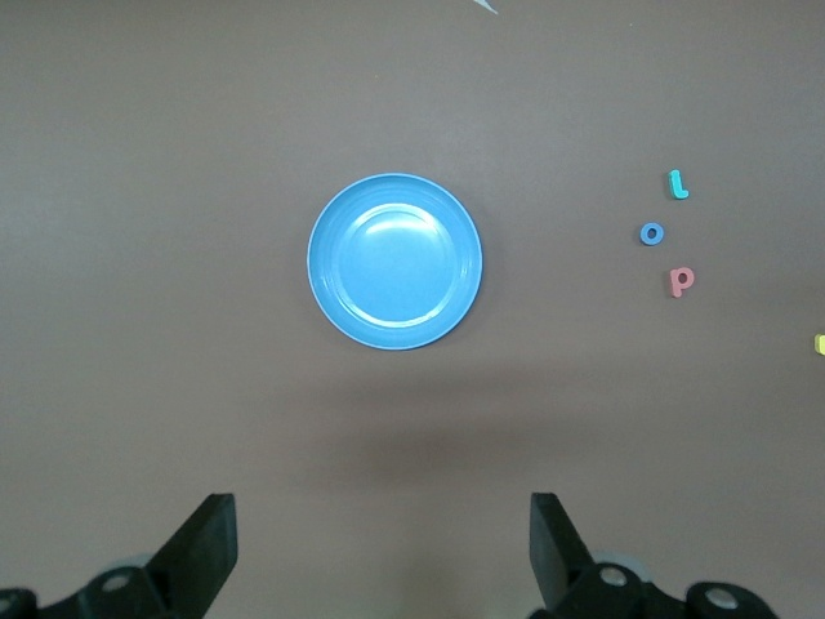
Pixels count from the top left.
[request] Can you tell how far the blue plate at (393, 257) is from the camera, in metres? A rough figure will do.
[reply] 0.58 m
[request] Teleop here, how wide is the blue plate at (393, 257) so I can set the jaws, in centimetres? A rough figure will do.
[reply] 20 cm
